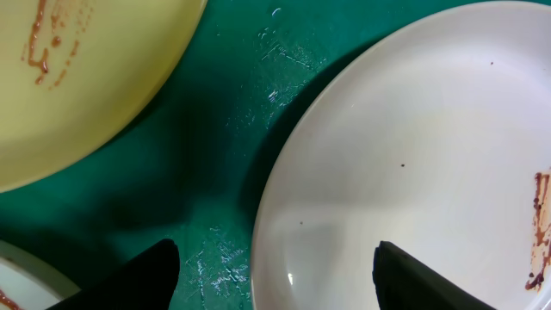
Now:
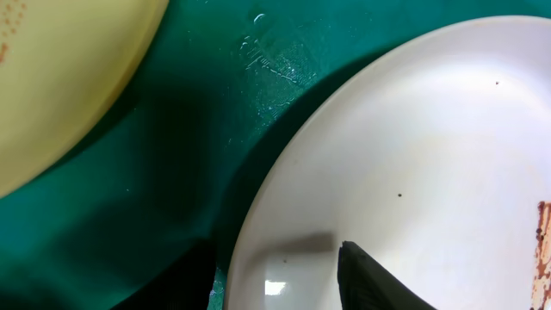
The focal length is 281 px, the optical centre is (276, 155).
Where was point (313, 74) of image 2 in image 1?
[324, 59]
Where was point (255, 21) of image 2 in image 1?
[273, 14]
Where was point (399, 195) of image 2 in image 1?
[402, 165]
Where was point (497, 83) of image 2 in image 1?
[491, 63]
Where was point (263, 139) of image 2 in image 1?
[281, 117]
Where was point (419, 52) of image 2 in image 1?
[417, 36]
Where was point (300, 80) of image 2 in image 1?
[312, 65]
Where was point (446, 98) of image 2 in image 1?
[444, 77]
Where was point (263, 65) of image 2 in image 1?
[280, 52]
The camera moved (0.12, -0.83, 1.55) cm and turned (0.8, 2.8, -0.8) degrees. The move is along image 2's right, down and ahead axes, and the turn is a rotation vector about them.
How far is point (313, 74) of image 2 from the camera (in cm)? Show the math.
Same point in image 1: (324, 59)
Lens distortion: small
With the camera's turn undone = (324, 59) rotated by (-0.8, -2.8, 0.8) degrees = (311, 65)
Shift in y = 65 − 74 = -9 px, too small to triangulate
Estimated depth ≈ 9.5 cm
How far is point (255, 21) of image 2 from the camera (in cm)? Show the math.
Same point in image 1: (273, 14)
Lens distortion: small
With the camera's turn undone = (273, 14) rotated by (-0.8, -2.8, 0.8) degrees = (261, 19)
Shift in x = 261 − 255 = 6 px, too small to triangulate
Estimated depth ≈ 8.8 cm
